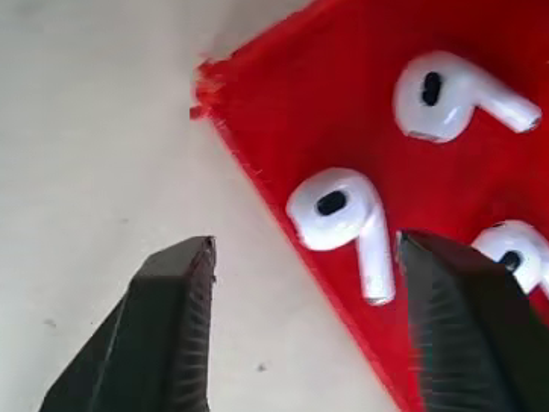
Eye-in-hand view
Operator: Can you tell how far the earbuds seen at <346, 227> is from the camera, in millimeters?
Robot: approximately 126 mm
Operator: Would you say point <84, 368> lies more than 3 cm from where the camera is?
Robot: yes
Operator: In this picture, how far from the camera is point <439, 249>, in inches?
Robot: approximately 3.5 in
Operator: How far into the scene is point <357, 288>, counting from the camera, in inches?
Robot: approximately 5.5 in
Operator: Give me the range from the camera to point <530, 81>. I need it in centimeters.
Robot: approximately 13.9 cm
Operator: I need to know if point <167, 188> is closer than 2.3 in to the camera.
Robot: no
